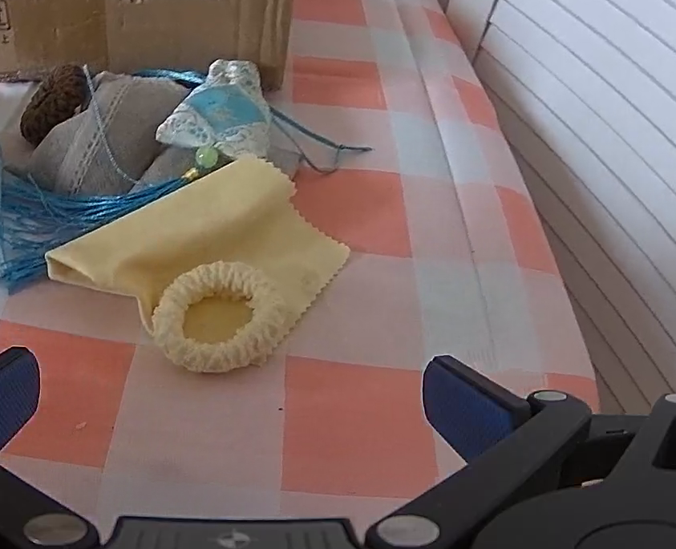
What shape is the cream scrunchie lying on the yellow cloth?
A round ring
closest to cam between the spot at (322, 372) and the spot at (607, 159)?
spot at (322, 372)
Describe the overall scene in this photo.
A gripper with dark fingers reaches over a surface covered by a red, pink and white checked cloth. A yellow cloth with a cream scrunchie on it lies in front of a small pile that includes a grey fabric item, a lacy pouch and blue tassel threads. A cardboard box stands behind them, and white slatted panels are on the right.
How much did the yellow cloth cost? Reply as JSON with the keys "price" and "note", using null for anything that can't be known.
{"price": null, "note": "The photo does not show what the yellow cloth cost."}
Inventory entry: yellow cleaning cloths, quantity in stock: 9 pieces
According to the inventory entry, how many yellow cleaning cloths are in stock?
9 pieces
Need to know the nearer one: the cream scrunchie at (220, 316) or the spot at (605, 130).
cream scrunchie at (220, 316)
